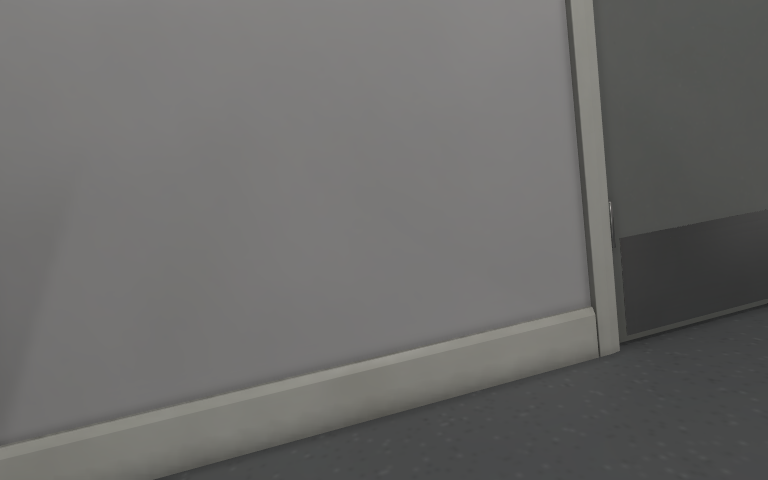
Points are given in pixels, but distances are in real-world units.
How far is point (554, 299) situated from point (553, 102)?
363mm

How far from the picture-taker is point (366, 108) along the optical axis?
62.8cm

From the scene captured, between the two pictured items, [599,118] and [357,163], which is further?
[599,118]

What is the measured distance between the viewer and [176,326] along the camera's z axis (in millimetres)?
584

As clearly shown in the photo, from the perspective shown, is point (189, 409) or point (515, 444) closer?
point (515, 444)

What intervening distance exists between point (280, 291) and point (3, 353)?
37.4cm

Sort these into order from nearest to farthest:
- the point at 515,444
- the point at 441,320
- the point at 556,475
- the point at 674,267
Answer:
the point at 556,475 → the point at 515,444 → the point at 441,320 → the point at 674,267

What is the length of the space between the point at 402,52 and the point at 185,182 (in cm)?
39.5

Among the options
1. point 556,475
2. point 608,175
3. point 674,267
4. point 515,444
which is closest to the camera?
point 556,475

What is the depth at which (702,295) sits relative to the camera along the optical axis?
0.827 meters

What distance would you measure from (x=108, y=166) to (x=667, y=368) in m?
0.950

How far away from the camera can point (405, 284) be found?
665mm

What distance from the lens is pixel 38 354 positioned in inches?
21.40

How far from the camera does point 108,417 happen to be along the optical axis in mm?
571

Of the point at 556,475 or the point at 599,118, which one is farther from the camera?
the point at 599,118

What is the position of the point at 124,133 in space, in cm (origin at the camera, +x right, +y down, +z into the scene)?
(-36.5, -15.0, 54.9)

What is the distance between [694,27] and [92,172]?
1.096 meters

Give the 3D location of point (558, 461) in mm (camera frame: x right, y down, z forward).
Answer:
(223, 283, 500)

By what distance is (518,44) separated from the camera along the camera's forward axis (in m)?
0.683

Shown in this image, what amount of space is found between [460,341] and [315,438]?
28.8cm

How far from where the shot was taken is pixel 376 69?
62.7 cm

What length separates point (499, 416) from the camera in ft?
2.010

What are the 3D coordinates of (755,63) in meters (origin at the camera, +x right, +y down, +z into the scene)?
(0.777, -0.369, 0.817)
